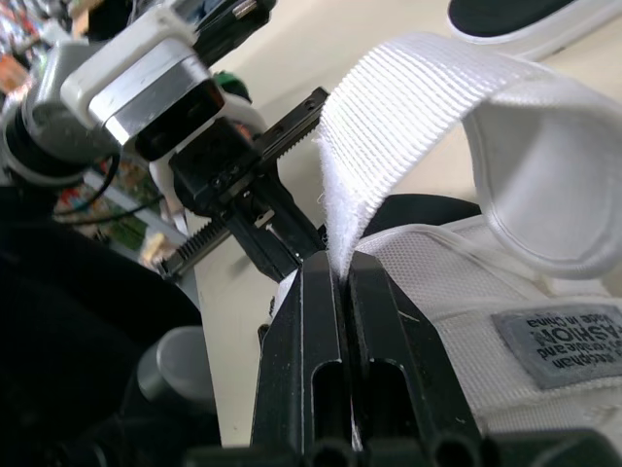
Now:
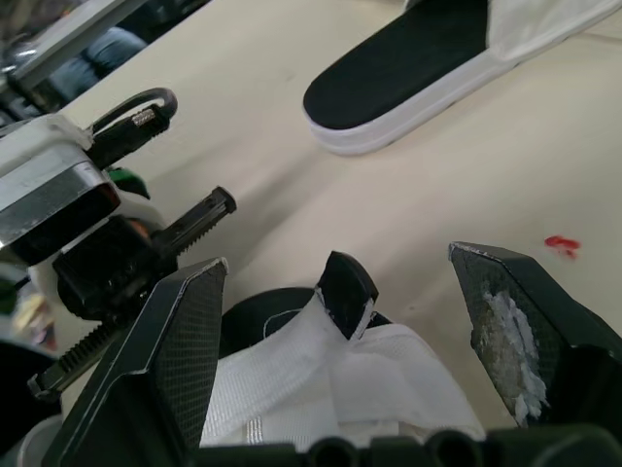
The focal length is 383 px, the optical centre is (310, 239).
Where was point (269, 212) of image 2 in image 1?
hidden
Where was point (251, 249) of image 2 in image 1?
hidden
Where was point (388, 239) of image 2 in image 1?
hidden
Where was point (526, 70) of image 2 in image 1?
out of view
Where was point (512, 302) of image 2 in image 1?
on the gripper
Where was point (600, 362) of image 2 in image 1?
on the gripper
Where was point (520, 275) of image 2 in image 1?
on the gripper
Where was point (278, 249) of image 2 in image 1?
hidden
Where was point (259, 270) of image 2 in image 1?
hidden
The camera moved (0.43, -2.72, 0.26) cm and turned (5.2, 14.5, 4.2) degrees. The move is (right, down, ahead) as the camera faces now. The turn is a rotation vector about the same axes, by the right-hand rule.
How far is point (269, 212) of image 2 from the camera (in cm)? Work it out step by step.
Match in image 1: hidden, so can't triangulate
Depth by eye ≈ 24.0 cm
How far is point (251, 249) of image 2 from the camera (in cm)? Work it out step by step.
Match in image 1: hidden, so can't triangulate
Depth by eye ≈ 22.5 cm
